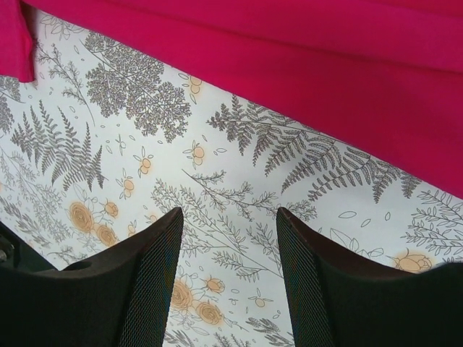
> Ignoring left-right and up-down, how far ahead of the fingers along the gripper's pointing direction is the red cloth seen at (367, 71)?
About 81 millimeters
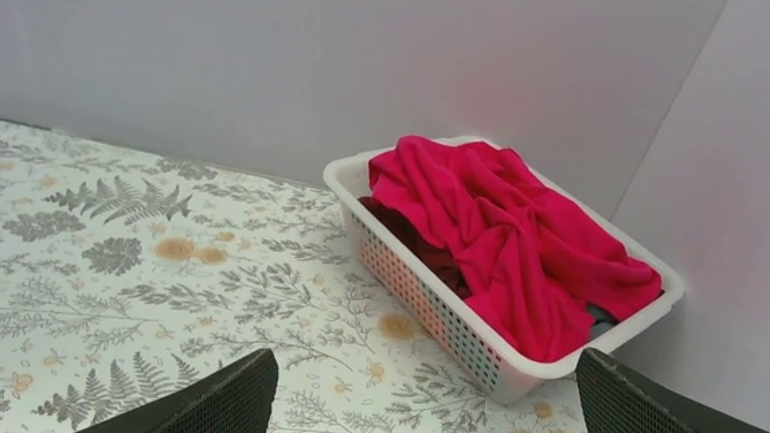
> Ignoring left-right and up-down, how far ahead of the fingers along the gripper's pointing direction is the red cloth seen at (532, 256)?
About 250 millimeters
